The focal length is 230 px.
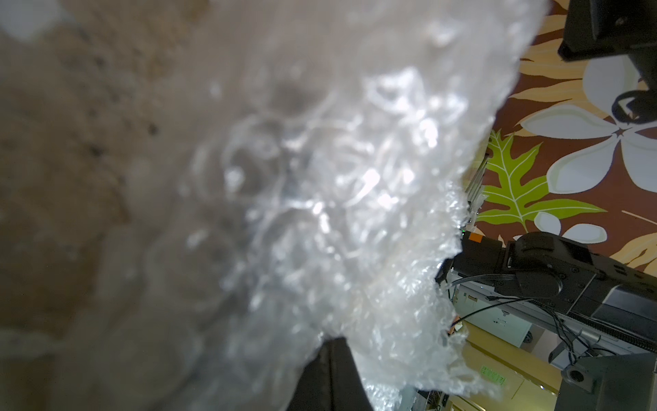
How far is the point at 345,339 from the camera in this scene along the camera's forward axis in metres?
0.082

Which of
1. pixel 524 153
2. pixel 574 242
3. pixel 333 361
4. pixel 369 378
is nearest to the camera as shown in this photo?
pixel 333 361

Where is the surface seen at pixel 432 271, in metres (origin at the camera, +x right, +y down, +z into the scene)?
(0.057, 0.034, 0.123)

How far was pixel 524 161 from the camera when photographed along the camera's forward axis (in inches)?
19.83

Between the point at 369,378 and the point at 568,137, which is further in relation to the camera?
the point at 568,137

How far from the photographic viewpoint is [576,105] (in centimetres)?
42.5

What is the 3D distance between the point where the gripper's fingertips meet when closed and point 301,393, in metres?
0.036

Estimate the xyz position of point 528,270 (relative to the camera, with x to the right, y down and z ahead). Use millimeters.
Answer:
(248, 78, 281)

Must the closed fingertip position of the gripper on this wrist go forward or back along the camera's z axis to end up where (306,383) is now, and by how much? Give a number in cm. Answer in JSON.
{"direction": "back", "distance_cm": 3.2}

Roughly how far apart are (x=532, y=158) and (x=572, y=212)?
133mm

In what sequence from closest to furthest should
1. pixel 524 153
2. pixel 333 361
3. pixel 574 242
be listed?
pixel 333 361 < pixel 574 242 < pixel 524 153

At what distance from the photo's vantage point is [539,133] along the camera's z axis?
1.544 ft

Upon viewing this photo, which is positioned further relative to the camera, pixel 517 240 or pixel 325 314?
pixel 517 240

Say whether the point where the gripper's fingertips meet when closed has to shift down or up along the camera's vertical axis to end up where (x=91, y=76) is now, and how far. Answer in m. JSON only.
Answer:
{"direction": "up", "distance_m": 0.069}

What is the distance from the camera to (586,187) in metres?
0.456

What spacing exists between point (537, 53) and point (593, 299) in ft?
1.363

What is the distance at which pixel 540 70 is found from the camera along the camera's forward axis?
0.436 meters

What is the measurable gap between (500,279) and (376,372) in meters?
0.287

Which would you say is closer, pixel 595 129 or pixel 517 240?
pixel 517 240

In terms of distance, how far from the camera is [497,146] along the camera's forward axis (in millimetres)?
523

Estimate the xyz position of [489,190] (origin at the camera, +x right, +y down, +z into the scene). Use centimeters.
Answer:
(40.2, -2.7, 56.7)

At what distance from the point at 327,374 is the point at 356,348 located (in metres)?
0.034

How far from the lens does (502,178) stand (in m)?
0.541

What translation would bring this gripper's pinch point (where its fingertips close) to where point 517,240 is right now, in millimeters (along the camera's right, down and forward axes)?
(271, 0, 230)

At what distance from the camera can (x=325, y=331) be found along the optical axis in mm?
80

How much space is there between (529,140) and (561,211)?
0.523 feet
